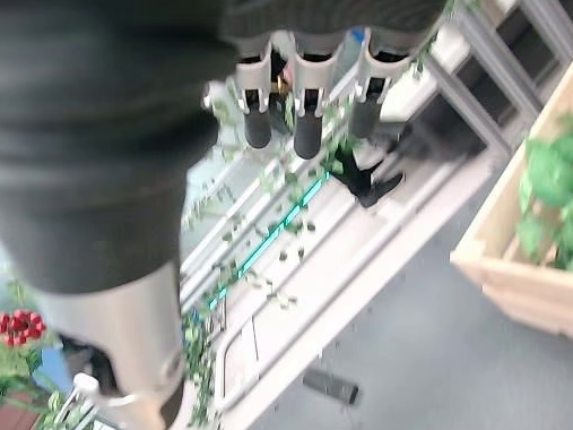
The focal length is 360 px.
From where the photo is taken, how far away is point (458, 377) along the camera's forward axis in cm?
46.7

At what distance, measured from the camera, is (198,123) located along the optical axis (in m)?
0.061

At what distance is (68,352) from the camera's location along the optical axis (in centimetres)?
7.0

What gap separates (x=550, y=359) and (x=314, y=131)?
1.333 feet

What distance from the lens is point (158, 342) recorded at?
0.075 m

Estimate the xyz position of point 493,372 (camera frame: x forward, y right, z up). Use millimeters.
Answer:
(440, 245, -188)

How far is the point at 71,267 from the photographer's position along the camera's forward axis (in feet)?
0.197

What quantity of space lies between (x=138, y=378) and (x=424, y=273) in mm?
617

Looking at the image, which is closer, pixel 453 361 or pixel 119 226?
pixel 119 226

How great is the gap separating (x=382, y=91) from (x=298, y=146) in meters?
0.047

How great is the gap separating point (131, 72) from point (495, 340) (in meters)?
0.530

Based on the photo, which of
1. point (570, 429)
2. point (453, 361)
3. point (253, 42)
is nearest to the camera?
point (253, 42)

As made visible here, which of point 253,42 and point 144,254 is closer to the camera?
point 144,254

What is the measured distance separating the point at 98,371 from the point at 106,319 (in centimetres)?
1.5

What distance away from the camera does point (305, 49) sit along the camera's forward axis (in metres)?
0.132

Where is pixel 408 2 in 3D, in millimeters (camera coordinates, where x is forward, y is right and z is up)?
(75, 24, 43)

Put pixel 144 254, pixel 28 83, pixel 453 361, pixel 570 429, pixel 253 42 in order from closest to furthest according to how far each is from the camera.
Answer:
1. pixel 28 83
2. pixel 144 254
3. pixel 253 42
4. pixel 570 429
5. pixel 453 361

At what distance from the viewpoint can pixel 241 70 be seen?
0.137 metres

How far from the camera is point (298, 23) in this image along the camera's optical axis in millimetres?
72

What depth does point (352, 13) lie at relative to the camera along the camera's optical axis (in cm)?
7.3

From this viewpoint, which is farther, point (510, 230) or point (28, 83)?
point (510, 230)

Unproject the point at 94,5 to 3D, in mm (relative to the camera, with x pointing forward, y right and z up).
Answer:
(42, -23, 25)
